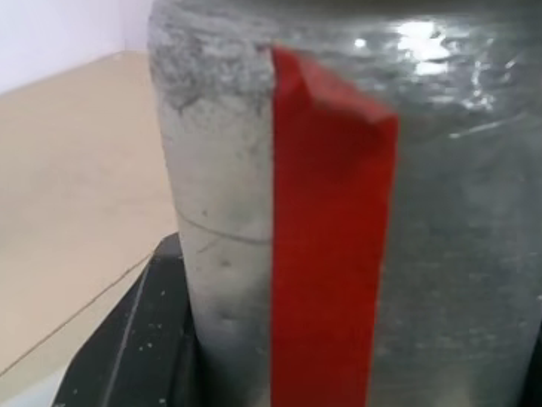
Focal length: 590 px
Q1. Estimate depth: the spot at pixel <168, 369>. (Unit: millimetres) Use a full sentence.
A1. The camera sees the spot at pixel <168, 369> at a depth of 62 mm.

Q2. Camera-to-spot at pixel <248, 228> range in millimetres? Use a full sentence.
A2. The camera sees the spot at pixel <248, 228> at a depth of 56 mm.

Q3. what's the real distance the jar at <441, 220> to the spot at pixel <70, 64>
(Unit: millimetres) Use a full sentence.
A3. The segment joining the jar at <441, 220> and the spot at pixel <70, 64> has a length of 805 mm.

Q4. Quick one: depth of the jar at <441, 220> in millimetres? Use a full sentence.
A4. The camera is separated from the jar at <441, 220> by 53 mm.

